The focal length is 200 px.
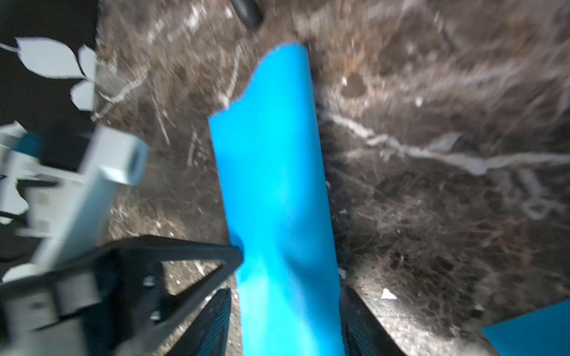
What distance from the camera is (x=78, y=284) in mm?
97

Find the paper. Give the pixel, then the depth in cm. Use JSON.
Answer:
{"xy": [278, 185], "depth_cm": 13.6}

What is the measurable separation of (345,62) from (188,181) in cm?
19.2

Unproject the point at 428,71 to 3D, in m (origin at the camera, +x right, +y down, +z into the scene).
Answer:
(0.080, -0.056, 0.108)

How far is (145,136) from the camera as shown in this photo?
29.4cm

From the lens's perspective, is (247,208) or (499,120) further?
(247,208)

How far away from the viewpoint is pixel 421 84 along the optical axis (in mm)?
110

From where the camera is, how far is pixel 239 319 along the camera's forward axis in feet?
0.581

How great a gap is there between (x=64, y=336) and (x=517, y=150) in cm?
21.2

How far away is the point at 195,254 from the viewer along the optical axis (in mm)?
140

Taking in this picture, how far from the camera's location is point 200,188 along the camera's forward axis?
8.52 inches

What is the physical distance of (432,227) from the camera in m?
0.105

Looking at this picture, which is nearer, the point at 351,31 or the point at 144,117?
the point at 351,31

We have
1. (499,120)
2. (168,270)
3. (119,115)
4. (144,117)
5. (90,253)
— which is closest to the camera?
(499,120)

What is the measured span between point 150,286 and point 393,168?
15.9cm

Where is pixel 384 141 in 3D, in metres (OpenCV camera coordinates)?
(0.062, -0.023, 0.119)

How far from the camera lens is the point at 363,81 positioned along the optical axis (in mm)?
127

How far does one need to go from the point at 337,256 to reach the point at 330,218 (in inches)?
0.96
